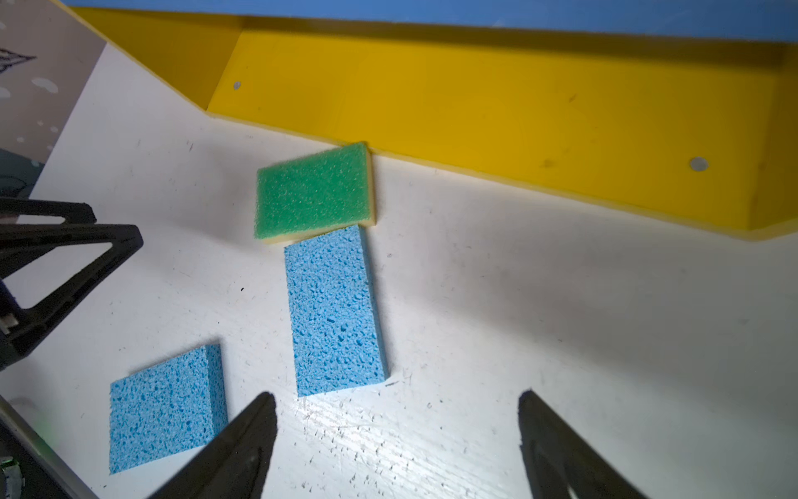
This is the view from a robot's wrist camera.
**How far into the scene is the blue sponge at x=167, y=402, counting from the camera? In mm, please.**
254

**How far into the scene is the green sponge at x=314, y=191, counting from the camera? In mm, please.**
253

**Ignore everything else; how wide is the green sponge at x=314, y=191? In mm, please.**
71

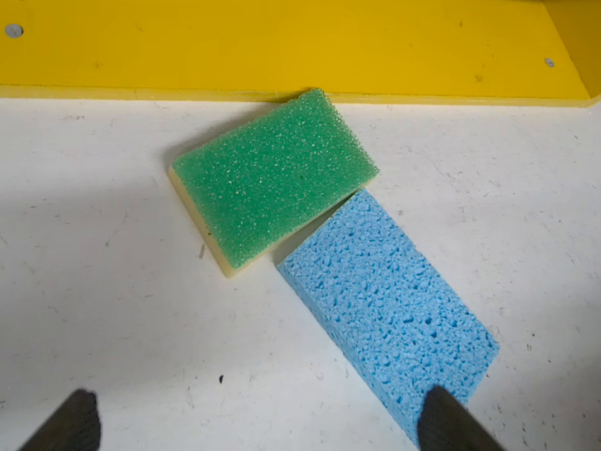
**How far into the scene is the blue sponge at x=412, y=339, counting from the camera? In mm, please.**
241

**How far into the scene is the green sponge at x=286, y=165, counting from the camera? In mm, please.**
257

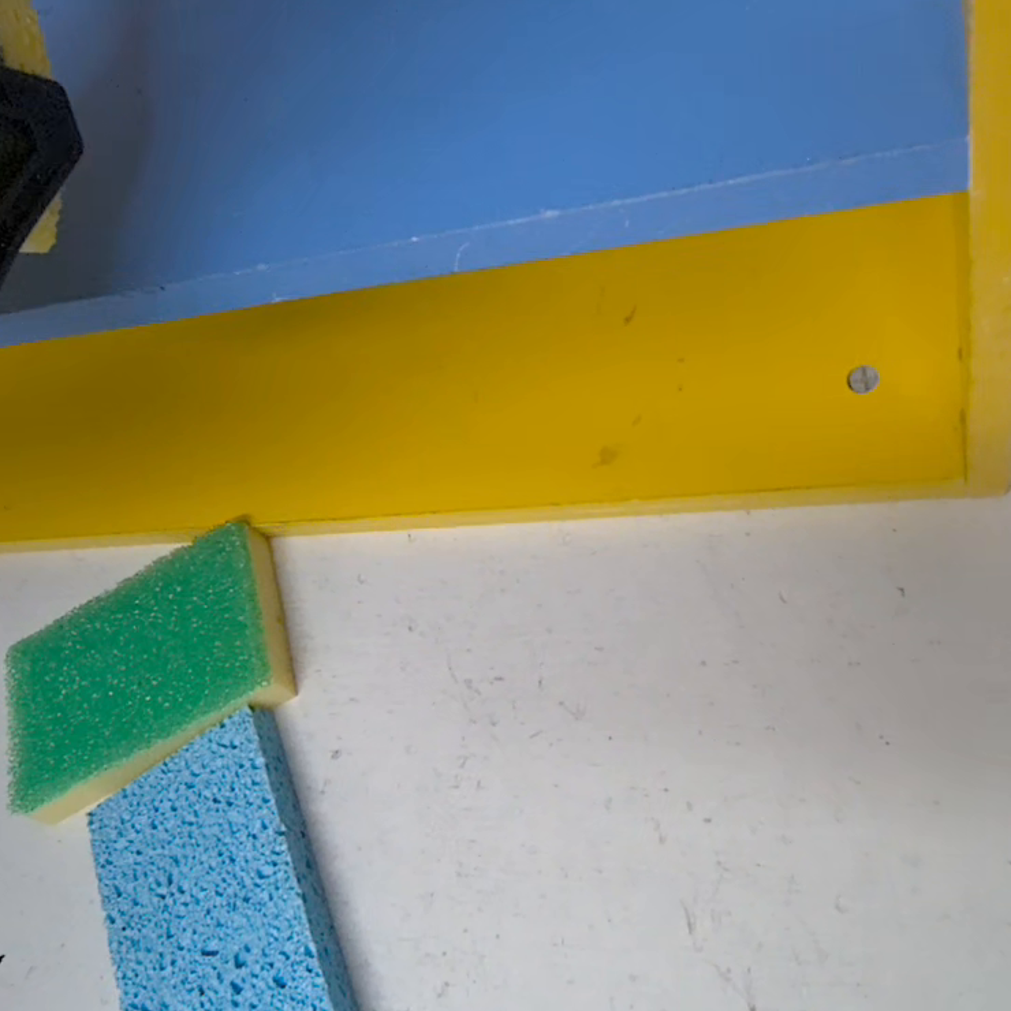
**How far into the scene is the green sponge at x=176, y=649, counting from the camera? In mm, please.**
345

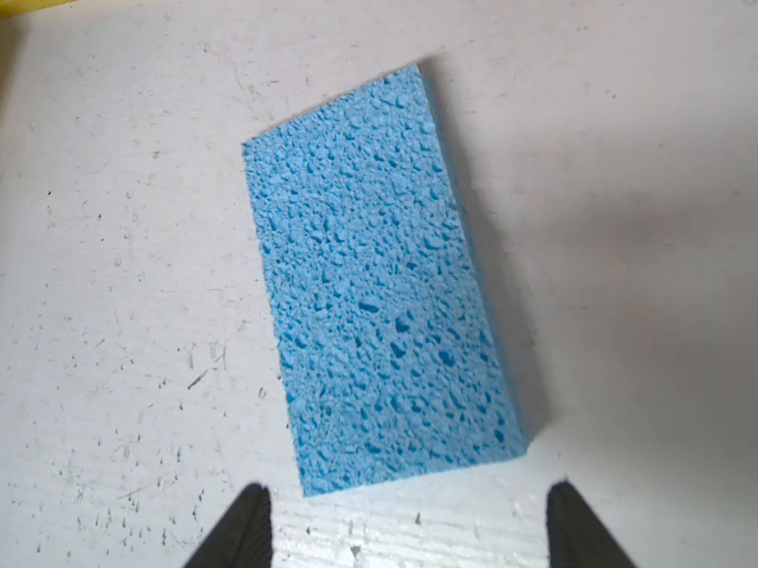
**How far into the scene is the blue sponge at x=398, y=396, counting from the camera? In mm, please.**
158

